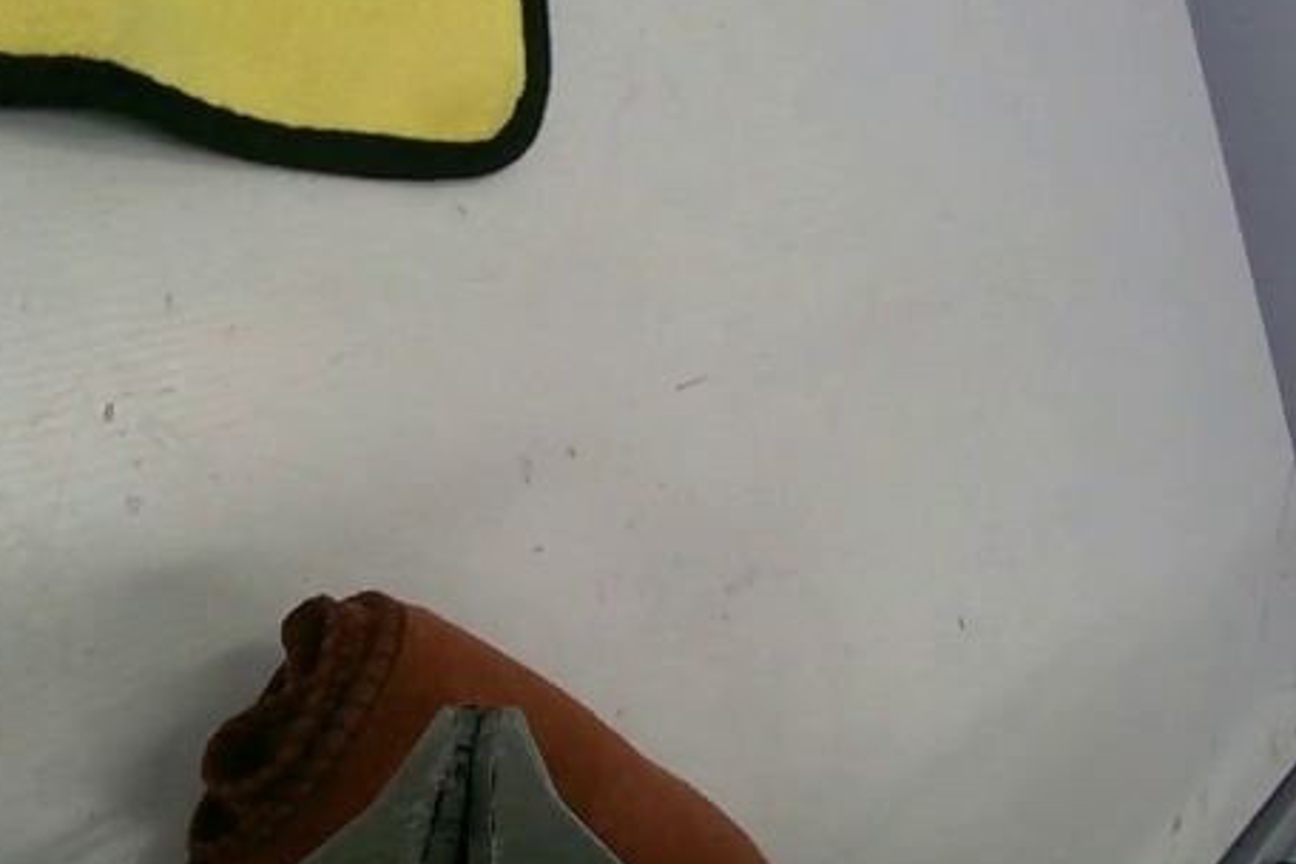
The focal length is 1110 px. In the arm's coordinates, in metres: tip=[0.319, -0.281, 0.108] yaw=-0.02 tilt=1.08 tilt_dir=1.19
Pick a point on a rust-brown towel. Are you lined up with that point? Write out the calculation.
Rust-brown towel: pixel (370, 669)
Where the gripper would land, going straight down: (302, 708)
Error right in the picture ≈ 0.011 m
Error up in the picture ≈ 0.007 m
Picture right, in the arm's axes = (cos(yaw), sin(yaw)) = (cos(-0.02), sin(-0.02)) = (1.000, -0.020)
Picture up, in the arm's axes = (-sin(yaw), cos(yaw)) = (0.020, 1.000)
Move = error right * picture right + error up * picture up = 0.011 * (1.000, -0.020) + 0.007 * (0.020, 1.000) = (0.011, 0.007) m
New position = tip + move = (0.319, -0.281) + (0.011, 0.007) = (0.330, -0.274) m
Distance to move = sqrt(0.011^2 + 0.007^2) = 0.013 m
Lined up (within 0.02 m)? 0.013 < 0.02, so yes
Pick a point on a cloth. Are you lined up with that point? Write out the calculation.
Cloth: pixel (294, 4)
Where the gripper would land, going straight down: (302, 708)
Error right in the picture ≈ 0.006 m
Error up in the picture ≈ 0.156 m
Picture right, in the arm's axes = (cos(yaw), sin(yaw)) = (cos(-0.02), sin(-0.02)) = (1.000, -0.020)
Picture up, in the arm's axes = (-sin(yaw), cos(yaw)) = (0.020, 1.000)
Move = error right * picture right + error up * picture up = 0.006 * (1.000, -0.020) + 0.156 * (0.020, 1.000) = (0.009, 0.156) m
New position = tip + move = (0.319, -0.281) + (0.009, 0.156) = (0.328, -0.125) m
Distance to move = sqrt(0.009^2 + 0.156^2) = 0.156 m
Lined up (within 0.02 m)? 0.156 >= 0.02, so no
